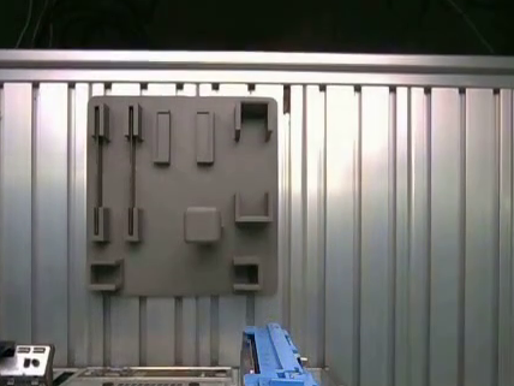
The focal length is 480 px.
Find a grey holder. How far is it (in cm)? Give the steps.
Pixel: (181, 167)
Opposite edges: (183, 96), (183, 295)
Size in the image = 295 - 96 = 199 px
Physical size ≈ 21.7 cm
Distance from the camera = focal length × physical size / size in the image = 480 × 21.7 / 199 = 52.3 cm
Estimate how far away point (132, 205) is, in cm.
51.3
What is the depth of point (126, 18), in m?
1.36
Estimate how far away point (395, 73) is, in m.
0.53
